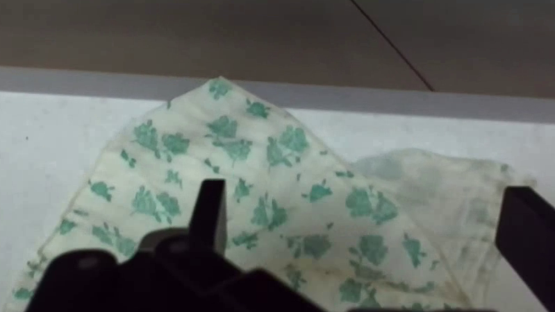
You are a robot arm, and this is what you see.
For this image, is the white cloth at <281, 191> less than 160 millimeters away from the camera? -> No
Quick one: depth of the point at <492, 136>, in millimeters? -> Depth: 248 millimeters.
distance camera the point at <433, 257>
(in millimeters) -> It's about 242 millimeters away.
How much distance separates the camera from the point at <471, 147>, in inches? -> Maybe 9.9 inches.
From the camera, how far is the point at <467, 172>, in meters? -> The point at <467, 172> sits about 0.254 meters away.
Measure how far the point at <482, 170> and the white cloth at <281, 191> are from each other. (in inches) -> That's roughly 3.9 inches.
